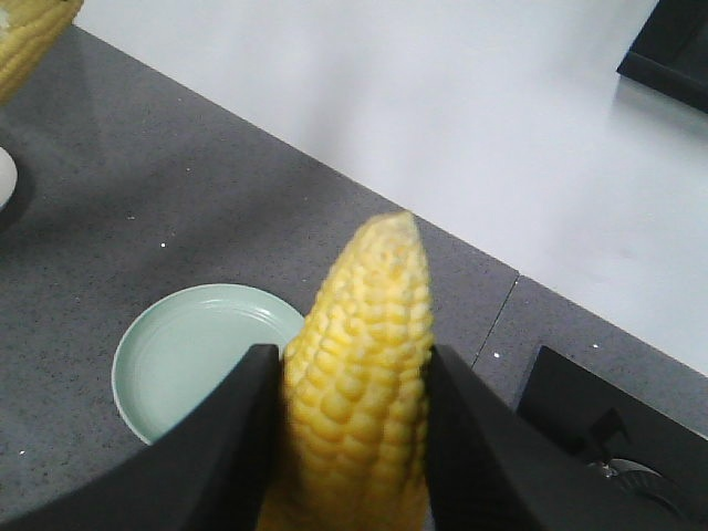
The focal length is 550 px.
The distance between the lens and the green plate located at column 183, row 355 is 549 mm.
The estimated depth of the surface at column 487, row 337 from the camera is 664 mm.
Straight-line distance, the surface at column 487, row 337 to the green plate located at column 183, row 355: 352 mm.
The camera depth at the surface at column 282, row 477 is 112 mm.
